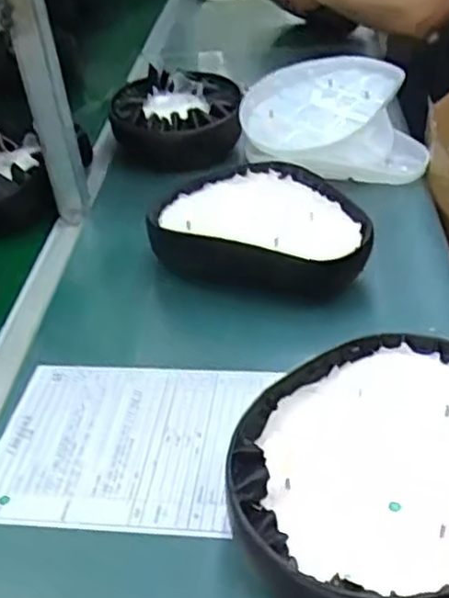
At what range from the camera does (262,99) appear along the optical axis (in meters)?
1.19

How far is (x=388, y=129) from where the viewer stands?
44.17 inches

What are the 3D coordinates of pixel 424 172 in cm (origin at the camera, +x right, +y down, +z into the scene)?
(30.5, -19.2, 109.5)

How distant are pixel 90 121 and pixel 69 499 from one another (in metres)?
1.15

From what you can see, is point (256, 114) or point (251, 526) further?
point (256, 114)

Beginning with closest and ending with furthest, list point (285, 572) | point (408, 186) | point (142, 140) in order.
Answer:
point (285, 572) → point (408, 186) → point (142, 140)

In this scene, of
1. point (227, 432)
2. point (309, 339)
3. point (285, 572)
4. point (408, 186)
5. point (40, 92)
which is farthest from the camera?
point (408, 186)

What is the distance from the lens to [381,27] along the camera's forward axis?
166.1 cm

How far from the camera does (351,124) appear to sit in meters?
1.12

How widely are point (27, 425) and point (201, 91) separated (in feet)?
2.61

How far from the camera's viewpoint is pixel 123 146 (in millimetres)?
1223

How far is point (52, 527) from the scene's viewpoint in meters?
0.59

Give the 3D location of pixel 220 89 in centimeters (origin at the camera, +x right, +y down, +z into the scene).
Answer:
(-0.7, -36.5, 126.6)

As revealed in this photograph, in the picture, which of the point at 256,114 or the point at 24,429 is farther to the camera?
the point at 256,114

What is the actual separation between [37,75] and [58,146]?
0.10 meters

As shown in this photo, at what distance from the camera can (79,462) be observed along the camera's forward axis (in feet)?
2.12

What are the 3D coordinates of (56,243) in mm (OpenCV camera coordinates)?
(-248, -81, 1049)

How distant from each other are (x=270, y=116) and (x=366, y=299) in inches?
17.47

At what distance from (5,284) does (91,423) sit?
0.41 m

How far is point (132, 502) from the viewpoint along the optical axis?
606 mm

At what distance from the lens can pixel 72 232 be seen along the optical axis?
1.05m

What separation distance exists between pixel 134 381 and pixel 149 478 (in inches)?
5.48

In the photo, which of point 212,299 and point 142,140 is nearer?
point 212,299
